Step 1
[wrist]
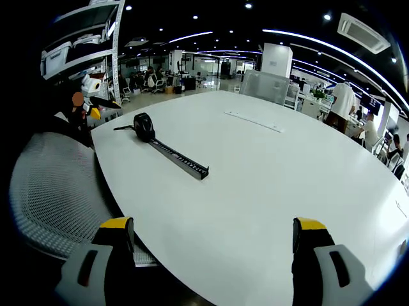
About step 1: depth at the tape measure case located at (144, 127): 37.9 centimeters
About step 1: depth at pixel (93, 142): 40.5 centimeters
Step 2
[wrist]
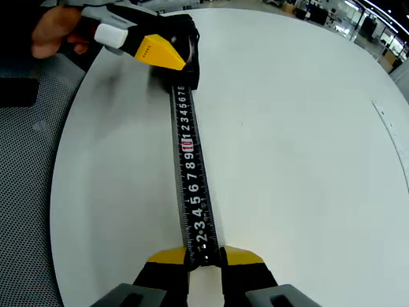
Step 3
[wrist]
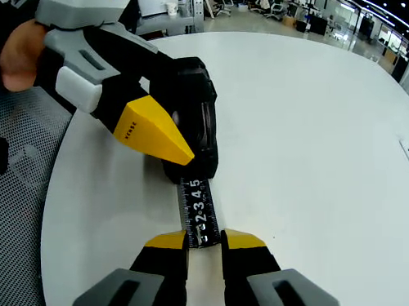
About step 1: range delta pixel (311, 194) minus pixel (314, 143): -21.7 centimeters
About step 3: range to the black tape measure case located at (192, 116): 11.2 centimeters
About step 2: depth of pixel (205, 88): 19.6 centimeters
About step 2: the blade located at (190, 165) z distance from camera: 13.5 centimeters
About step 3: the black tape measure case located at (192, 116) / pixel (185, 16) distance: 97.0 centimeters
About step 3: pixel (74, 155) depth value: 17.3 centimeters
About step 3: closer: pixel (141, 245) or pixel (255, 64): Pixel (141, 245)
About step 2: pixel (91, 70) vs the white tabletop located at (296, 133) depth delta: 7.7 centimeters
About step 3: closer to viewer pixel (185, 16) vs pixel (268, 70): Pixel (268, 70)
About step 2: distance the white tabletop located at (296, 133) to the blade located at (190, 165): 12.4 centimeters
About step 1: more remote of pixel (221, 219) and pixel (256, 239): Pixel (221, 219)
